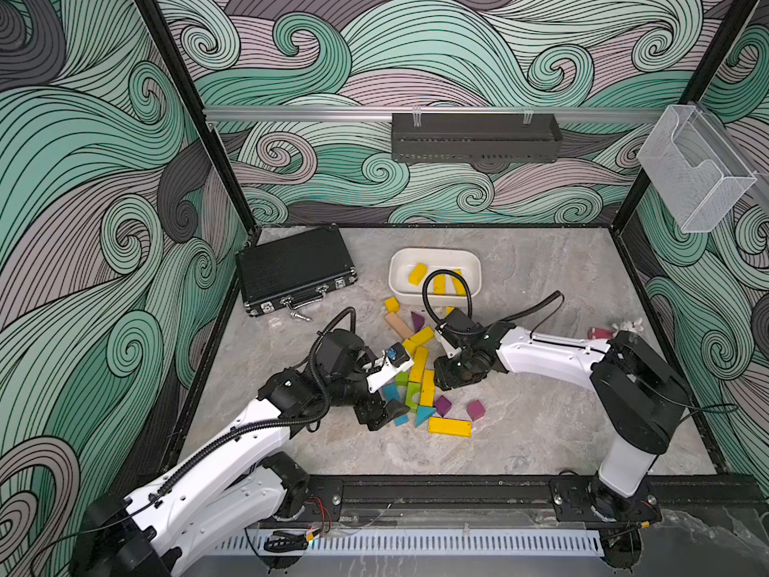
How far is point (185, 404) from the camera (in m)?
0.922
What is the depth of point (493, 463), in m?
0.795
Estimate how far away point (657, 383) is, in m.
0.495
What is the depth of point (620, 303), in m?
1.059
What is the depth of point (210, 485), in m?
0.446
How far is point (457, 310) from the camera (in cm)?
73.9
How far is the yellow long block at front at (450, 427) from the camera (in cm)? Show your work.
Actual size ≈ 9.5 cm
Edges: (428, 425), (472, 429)
Size in pixels = sqrt((472 - 428)^2 + (429 - 425)^2) = 44 px
Focal length ≈ 390 px
Distance from the camera = focal length * actual size / size in pixels = 390 * 9.5 / 44 = 84.2 cm
